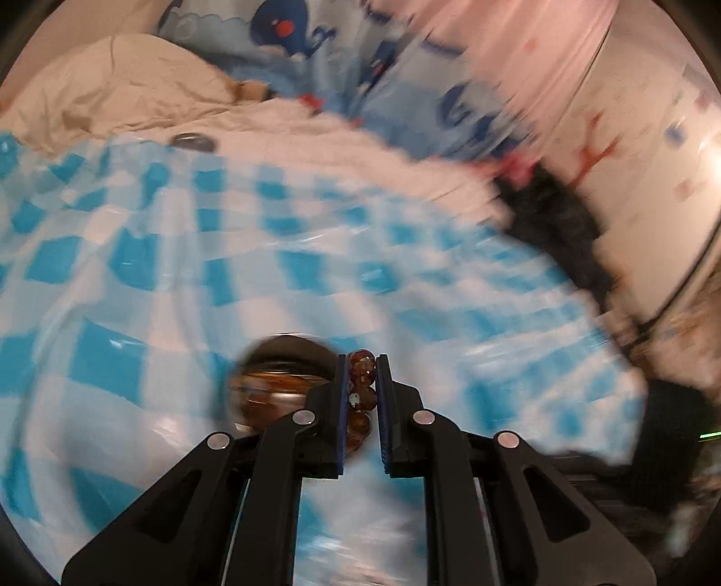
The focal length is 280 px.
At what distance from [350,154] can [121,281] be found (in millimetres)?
589

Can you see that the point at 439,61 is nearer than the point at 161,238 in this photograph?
No

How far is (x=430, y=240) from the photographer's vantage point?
48.2 centimetres

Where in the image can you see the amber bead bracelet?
[361,388]

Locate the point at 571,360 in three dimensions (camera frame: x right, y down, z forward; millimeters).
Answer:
(417, 131, 415)

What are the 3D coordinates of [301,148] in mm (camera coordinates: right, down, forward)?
(-127, -326, 559)

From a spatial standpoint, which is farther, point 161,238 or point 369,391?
point 161,238

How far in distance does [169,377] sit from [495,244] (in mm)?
773

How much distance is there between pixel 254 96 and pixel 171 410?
0.837 metres

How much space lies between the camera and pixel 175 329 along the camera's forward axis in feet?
0.595

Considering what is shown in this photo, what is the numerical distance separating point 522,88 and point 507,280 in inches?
41.78

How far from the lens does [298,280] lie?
275 mm

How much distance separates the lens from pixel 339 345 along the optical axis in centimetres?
25.2

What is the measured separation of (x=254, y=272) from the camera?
0.255 m

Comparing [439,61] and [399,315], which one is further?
[439,61]

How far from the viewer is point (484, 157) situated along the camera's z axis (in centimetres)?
114.0

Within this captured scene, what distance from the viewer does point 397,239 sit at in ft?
1.471

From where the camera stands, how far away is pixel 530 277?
24.71 inches
